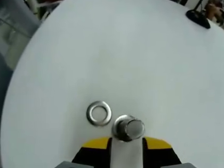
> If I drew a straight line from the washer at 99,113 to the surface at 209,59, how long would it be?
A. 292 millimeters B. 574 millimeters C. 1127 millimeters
A. 292 millimeters
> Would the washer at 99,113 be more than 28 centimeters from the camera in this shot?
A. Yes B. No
B. No
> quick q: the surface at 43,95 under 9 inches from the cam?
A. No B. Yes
B. Yes
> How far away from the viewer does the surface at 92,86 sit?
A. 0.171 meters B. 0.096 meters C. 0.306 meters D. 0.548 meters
A. 0.171 meters
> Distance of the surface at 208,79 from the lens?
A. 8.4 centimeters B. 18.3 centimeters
B. 18.3 centimeters
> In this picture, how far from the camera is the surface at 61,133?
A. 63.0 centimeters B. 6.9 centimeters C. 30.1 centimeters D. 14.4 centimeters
D. 14.4 centimeters
